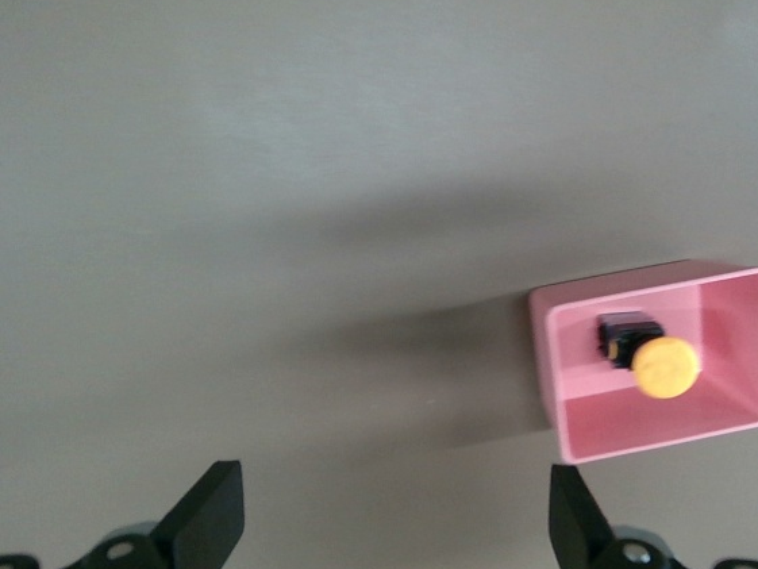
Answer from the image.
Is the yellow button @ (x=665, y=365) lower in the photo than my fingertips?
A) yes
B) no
B)
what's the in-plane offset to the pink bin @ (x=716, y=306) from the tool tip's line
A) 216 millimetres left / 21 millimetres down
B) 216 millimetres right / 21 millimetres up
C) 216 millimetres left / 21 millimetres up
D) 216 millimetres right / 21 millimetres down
B)
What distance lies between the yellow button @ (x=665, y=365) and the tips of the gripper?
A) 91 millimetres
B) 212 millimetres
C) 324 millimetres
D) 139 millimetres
B)
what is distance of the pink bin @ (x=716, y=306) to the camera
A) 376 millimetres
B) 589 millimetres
A)
